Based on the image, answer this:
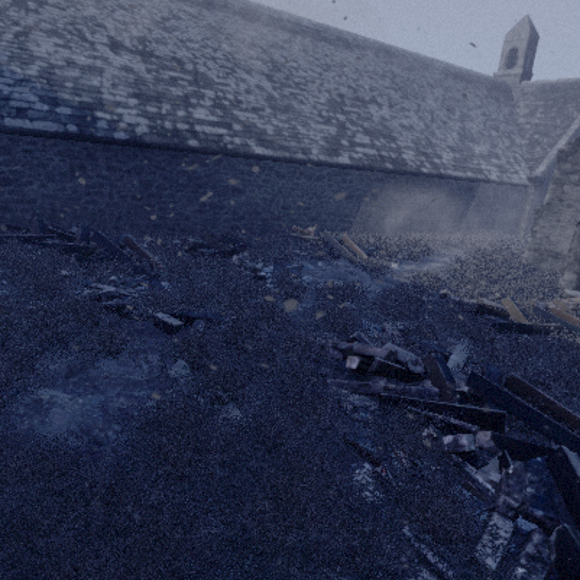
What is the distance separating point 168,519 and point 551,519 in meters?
3.34

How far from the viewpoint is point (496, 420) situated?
17.5 feet

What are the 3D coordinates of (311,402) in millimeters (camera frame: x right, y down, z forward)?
(235, 1266, 5437)

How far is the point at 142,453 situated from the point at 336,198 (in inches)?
529

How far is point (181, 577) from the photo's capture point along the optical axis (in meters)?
3.32

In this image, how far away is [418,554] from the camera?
386 cm

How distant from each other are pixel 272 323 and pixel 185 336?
5.25ft

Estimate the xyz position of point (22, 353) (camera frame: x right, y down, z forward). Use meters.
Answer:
(-3.24, 0.75, 5.53)

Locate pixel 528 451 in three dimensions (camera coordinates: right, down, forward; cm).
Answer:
(257, 173, 530)

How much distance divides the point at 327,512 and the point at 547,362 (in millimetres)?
5543

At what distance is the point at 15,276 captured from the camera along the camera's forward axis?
27.0 ft

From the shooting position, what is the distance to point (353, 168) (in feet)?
53.2

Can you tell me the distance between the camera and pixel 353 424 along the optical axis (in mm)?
5309

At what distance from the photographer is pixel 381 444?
198 inches

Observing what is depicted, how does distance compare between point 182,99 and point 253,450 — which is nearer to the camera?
point 253,450

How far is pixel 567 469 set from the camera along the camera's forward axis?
4.69 meters

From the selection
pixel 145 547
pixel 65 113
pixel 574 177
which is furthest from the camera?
pixel 574 177

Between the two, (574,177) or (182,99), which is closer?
(182,99)

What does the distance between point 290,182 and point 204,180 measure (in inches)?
121

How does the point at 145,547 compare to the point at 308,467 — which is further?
the point at 308,467

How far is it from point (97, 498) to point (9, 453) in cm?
96

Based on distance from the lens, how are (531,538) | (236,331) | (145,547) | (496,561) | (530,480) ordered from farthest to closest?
(236,331) → (530,480) → (531,538) → (496,561) → (145,547)

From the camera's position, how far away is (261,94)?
1572 centimetres
